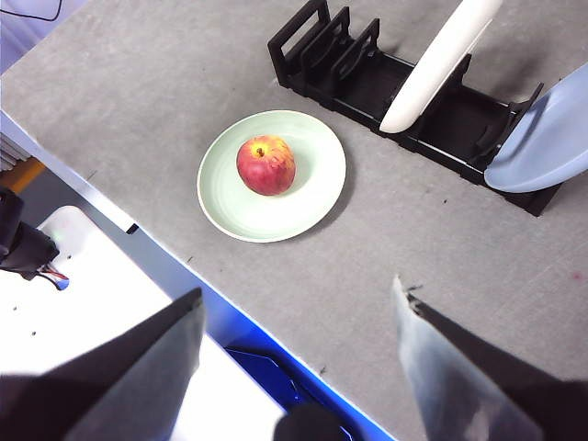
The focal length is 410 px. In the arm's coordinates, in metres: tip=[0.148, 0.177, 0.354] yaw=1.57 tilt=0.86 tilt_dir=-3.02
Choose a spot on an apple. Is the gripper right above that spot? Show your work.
Apple: at (266, 165)
Going straight down, the gripper lands at: (343, 395)
Gap right in the image ≈ -0.077 m
Gap up in the image ≈ 0.246 m
Image right, in the arm's axes = (cos(yaw), sin(yaw)) = (cos(1.57), sin(1.57)) = (0.001, 1.000)
Image up, in the arm's axes = (-sin(yaw), cos(yaw)) = (-1.000, 0.001)
Move = gap right · image right + gap up · image up = -0.077 · (0.001, 1.000) + 0.246 · (-1.000, 0.001) = (-0.246, -0.077) m
New position = tip + move = (0.148, 0.177) + (-0.246, -0.077) = (-0.098, 0.100) m
Length of the move = √((-0.246)² + (-0.077)²) = 0.258 m
Lined up (within 0.02 m)? 0.258 ≥ 0.02, so no
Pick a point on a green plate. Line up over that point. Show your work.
Green plate: at (250, 216)
Going straight down, the gripper lands at: (343, 395)
Gap right in the image ≈ -0.111 m
Gap up in the image ≈ 0.214 m
Image right, in the arm's axes = (cos(yaw), sin(yaw)) = (cos(1.57), sin(1.57)) = (0.001, 1.000)
Image up, in the arm's axes = (-sin(yaw), cos(yaw)) = (-1.000, 0.001)
Move = gap right · image right + gap up · image up = -0.111 · (0.001, 1.000) + 0.214 · (-1.000, 0.001) = (-0.214, -0.111) m
New position = tip + move = (0.148, 0.177) + (-0.214, -0.111) = (-0.066, 0.066) m
Length of the move = √((-0.214)² + (-0.111)²) = 0.241 m
Lined up before the move (within 0.02 m)? 0.241 ≥ 0.02, so no
